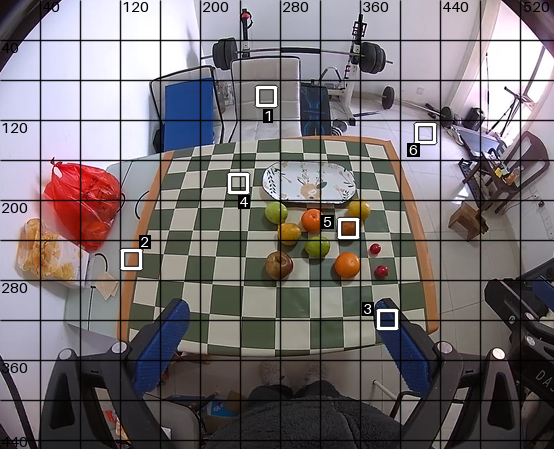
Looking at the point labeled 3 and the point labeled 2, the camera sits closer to the point labeled 3.
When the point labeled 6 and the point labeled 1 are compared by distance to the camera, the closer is the point labeled 1.
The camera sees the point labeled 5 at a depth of 54.2 cm.
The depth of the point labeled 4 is 68.0 cm.
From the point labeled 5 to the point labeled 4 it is 35.6 cm.
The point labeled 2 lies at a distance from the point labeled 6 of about 276.6 cm.
